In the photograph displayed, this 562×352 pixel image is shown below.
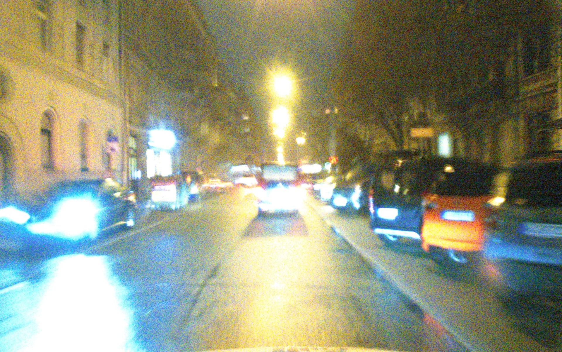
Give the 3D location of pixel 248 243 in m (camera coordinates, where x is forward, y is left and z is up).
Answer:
(10.90, 0.84, -1.54)

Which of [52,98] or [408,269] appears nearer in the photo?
[408,269]

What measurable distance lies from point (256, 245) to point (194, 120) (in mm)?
35795

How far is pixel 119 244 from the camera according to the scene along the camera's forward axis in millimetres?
10721

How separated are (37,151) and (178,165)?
2182cm

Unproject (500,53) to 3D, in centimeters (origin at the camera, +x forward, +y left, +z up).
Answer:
(1239, -563, 299)

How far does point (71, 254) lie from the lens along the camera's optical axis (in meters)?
9.54

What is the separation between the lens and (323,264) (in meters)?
8.53

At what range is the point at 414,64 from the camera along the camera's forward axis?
18596 mm

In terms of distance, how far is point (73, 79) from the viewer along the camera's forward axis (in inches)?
722

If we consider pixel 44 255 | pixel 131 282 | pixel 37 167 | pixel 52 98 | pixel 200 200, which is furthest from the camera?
pixel 200 200

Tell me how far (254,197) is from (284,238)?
5.96 metres

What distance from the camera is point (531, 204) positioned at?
4.62 metres

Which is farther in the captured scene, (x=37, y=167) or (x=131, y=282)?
(x=37, y=167)

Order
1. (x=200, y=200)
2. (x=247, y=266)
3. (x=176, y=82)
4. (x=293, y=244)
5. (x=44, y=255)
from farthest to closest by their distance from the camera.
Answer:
(x=176, y=82), (x=200, y=200), (x=293, y=244), (x=44, y=255), (x=247, y=266)

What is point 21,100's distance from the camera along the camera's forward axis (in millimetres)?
14774

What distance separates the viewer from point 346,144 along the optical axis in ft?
200

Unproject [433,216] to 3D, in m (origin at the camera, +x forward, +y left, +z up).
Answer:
(7.53, -2.36, -0.65)

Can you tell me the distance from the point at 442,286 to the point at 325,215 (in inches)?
444

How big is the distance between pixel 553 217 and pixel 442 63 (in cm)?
1704

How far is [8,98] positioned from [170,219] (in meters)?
6.08

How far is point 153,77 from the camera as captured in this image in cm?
3067
